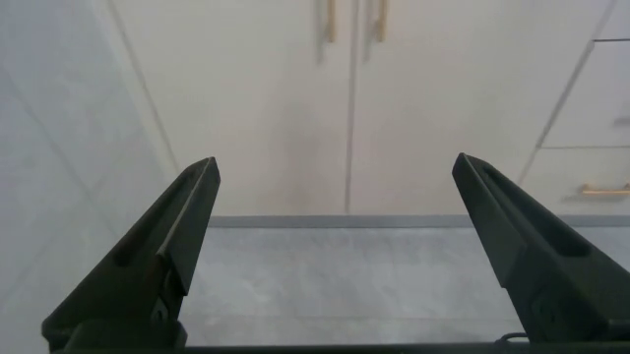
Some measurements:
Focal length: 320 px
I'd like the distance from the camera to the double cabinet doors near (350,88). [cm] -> 58.5 cm
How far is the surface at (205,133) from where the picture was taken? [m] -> 0.656 m
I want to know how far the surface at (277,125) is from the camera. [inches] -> 25.1 in
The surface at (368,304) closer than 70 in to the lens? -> yes
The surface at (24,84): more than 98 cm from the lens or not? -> no
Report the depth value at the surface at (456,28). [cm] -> 51.4 cm
